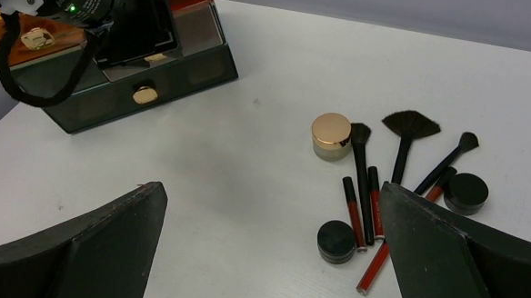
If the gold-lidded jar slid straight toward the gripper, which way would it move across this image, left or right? Left
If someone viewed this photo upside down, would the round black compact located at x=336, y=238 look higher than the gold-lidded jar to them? Yes
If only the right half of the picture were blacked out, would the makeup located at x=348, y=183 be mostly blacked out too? Yes
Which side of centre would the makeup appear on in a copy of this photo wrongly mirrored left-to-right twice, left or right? Right
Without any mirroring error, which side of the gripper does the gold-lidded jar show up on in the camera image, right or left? Right
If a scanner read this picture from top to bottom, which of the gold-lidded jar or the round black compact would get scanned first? The gold-lidded jar
